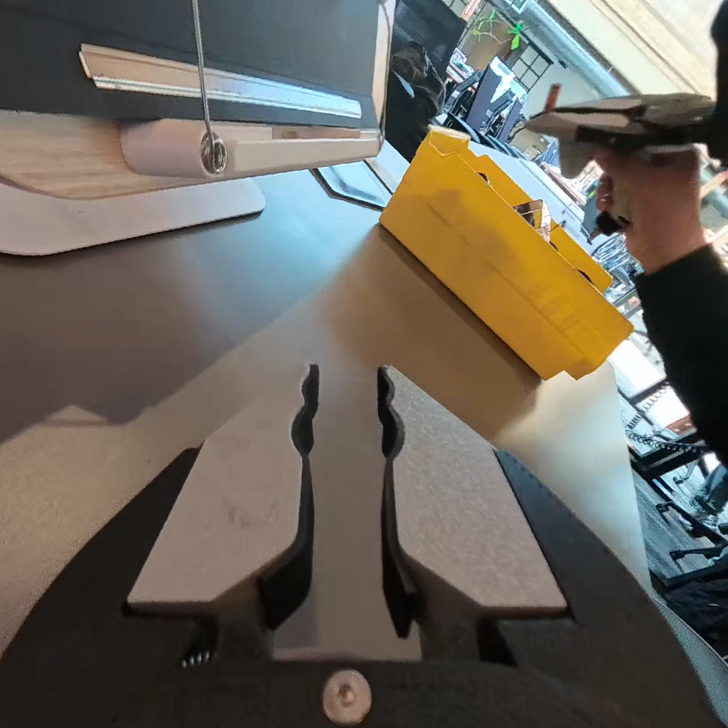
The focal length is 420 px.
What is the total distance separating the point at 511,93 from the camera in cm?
515.7

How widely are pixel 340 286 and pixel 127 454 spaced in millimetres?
222

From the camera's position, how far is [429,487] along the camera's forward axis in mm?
83

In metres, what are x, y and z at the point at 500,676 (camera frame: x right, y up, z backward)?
(0.017, -0.039, -0.048)

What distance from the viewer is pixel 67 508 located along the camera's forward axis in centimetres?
12.9

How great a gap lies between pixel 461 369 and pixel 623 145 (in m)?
0.26

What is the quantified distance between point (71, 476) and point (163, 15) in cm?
14.6

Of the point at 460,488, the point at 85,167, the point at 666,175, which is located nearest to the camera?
the point at 460,488

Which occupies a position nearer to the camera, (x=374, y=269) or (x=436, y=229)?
(x=374, y=269)

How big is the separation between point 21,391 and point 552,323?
444mm

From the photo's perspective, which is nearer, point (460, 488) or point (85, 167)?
point (460, 488)

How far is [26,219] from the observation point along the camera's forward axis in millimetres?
192

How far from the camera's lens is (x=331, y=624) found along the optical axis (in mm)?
154

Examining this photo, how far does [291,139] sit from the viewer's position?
18.6 centimetres

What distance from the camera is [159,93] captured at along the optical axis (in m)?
0.13

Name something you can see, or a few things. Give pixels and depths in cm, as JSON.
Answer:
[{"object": "grey table", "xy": [15, 528], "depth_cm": 11.7}, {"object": "yellow bin", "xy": [499, 259], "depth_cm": 44.6}]

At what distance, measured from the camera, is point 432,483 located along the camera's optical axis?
0.08 metres

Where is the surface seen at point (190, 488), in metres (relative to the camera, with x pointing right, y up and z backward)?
(-0.035, -0.026, -0.080)
